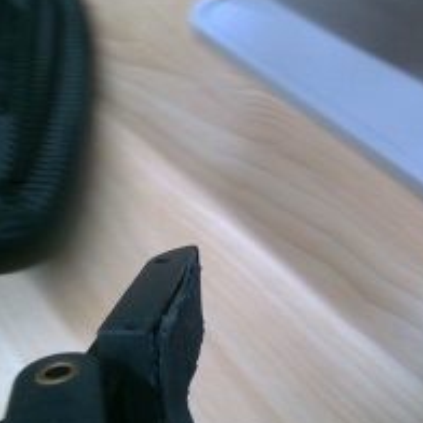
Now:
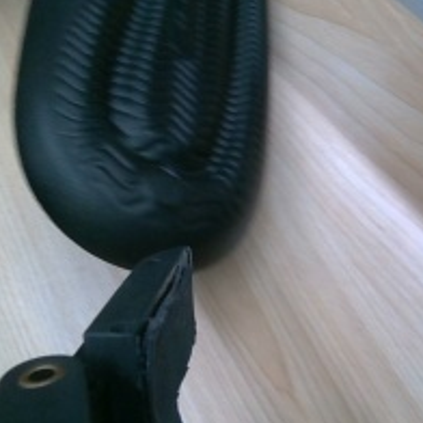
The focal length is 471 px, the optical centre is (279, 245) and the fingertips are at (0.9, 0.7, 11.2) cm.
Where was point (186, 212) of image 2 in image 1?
[1, 225]
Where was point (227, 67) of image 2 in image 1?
[46, 116]
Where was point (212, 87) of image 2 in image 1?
[30, 132]
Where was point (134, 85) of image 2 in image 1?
out of view
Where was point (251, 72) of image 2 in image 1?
[70, 116]
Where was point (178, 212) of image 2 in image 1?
out of view
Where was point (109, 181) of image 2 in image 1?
out of view
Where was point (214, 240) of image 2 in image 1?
[33, 244]
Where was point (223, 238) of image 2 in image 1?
[42, 242]
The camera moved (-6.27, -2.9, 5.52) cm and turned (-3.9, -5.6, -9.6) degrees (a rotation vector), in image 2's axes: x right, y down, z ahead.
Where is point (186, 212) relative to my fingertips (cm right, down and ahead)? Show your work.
Same point in image 1: (1, 225)
Lens distortion: small
Without the rotation = (1, 225) rotated by (3.9, 5.6, 9.6) degrees = (67, 154)
Disparity in x = 67 - 186 = -119 px
Pixels from centre = 67 - 279 = -212 px
Depth = (focal length * move right - pixels from centre * move ahead) / disparity = (471 * (-6.27) - (-212) * 5.52) / (-119) = (-2953.17 - (-1170.24)) / (-119) = -1782.93 / (-119) = 15.0 cm
Right of the camera = (x - centre x) * depth / focal length = (186 - 279) * 15.0 / 471 = -3.0 cm
Down from the camera = (y - centre y) * depth / focal length = (212 - 245) * 15.0 / 471 = -1.1 cm
Offset = (right, down, depth) - fingertips = (-3.0, -1.1, 15.0) - (0.9, 0.7, 11.2) = (-3.9, -1.8, 3.8) cm
Is that point where the fingertips would close? no
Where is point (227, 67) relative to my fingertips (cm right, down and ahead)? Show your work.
Same point in image 1: (46, 116)
Lens distortion: small
Without the rotation = (46, 116) rotated by (3.9, 5.6, 9.6) degrees = (123, 54)
Disparity in x = 123 - 227 = -104 px
Pixels from centre = 123 - 279 = -156 px
Depth = (focal length * move right - pixels from centre * move ahead) / disparity = (471 * (-6.27) - (-156) * 5.52) / (-104) = (-2953.17 - (-861.12)) / (-104) = -2092.05 / (-104) = 20.1 cm
Right of the camera = (x - centre x) * depth / focal length = (227 - 279) * 20.1 / 471 = -2.2 cm
Down from the camera = (y - centre y) * depth / focal length = (67 - 245) * 20.1 / 471 = -7.6 cm
Offset = (right, down, depth) - fingertips = (-2.2, -7.6, 20.1) - (0.9, 0.7, 11.2) = (-3.1, -8.3, 8.9) cm
Is that point where the fingertips would close? no
